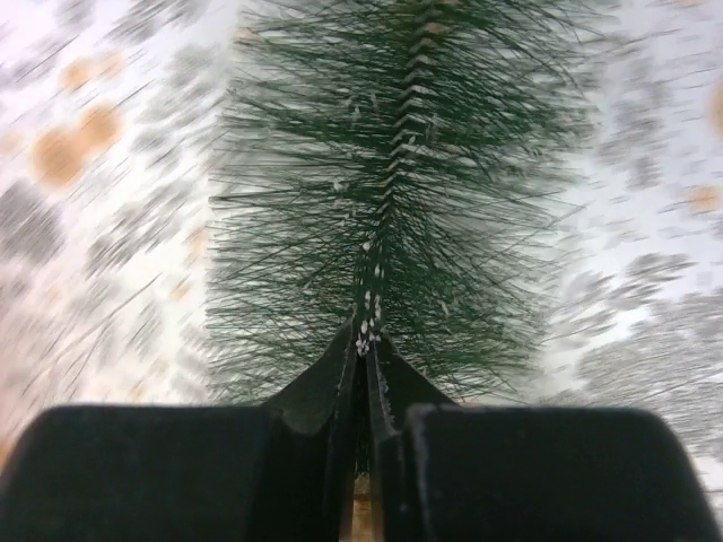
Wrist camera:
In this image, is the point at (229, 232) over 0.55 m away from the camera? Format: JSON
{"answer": false}

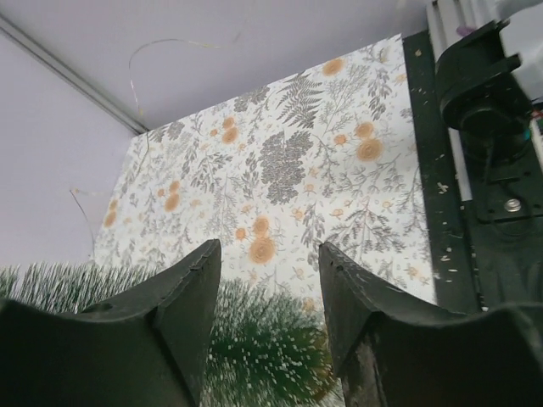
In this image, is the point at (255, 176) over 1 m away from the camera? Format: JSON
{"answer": false}

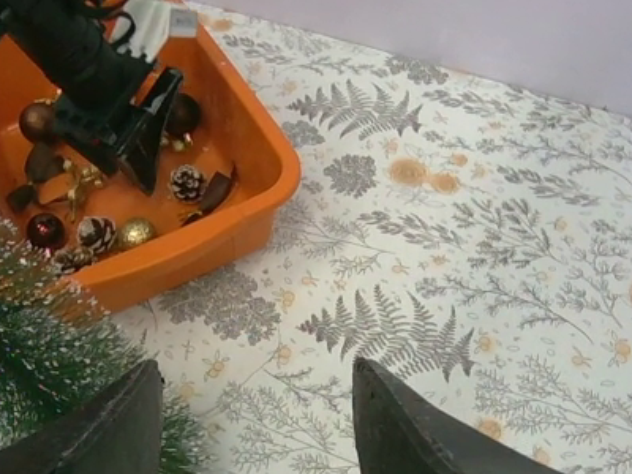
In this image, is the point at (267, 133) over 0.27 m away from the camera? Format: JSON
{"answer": true}

